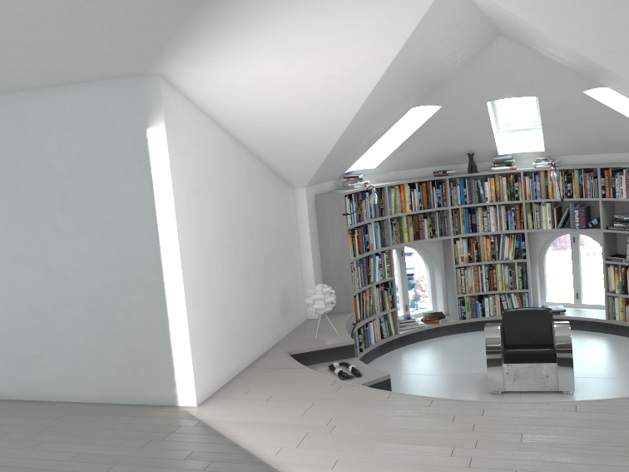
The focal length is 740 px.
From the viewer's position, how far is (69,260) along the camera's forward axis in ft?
19.9

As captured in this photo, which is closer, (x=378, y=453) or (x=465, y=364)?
(x=378, y=453)

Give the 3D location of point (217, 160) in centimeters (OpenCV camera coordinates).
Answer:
(-84, -66, 638)

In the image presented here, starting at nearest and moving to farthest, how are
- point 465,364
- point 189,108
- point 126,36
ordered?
point 126,36 → point 189,108 → point 465,364

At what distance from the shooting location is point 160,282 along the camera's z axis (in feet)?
19.1

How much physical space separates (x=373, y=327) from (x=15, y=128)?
4.74 m

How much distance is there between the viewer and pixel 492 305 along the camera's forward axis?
9622 millimetres

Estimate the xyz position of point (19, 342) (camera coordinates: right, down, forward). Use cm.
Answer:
(-253, 91, 636)

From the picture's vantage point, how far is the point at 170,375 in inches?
233

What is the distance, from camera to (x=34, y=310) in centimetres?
625

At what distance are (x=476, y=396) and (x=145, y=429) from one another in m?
3.44

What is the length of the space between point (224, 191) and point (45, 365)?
2114 millimetres

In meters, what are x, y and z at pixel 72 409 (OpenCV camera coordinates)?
(-1.98, 1.41, 6.10)

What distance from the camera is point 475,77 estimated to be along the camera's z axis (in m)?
7.97

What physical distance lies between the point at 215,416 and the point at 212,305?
3.19 ft

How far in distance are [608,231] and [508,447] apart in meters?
4.93

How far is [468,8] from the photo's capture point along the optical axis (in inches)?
208

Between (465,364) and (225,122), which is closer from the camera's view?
(225,122)

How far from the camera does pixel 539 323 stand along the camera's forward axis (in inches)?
303

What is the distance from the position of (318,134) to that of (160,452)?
3.01 m

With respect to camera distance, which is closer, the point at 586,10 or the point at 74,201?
the point at 586,10

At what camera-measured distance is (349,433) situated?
5.09 meters

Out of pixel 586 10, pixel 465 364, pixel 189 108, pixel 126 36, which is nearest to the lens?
pixel 586 10
